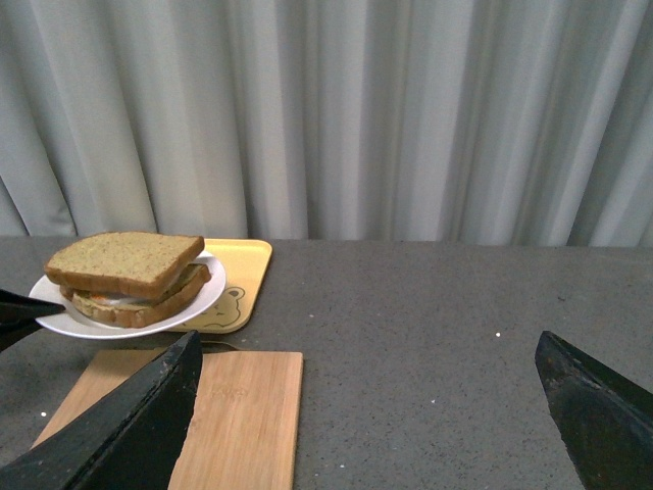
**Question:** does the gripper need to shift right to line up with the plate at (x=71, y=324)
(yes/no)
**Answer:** no

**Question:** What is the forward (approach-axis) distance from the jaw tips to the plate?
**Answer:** around 23.6 centimeters

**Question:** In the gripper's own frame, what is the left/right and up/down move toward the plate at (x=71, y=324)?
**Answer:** 26.4 centimeters to the left, 19.7 centimeters down

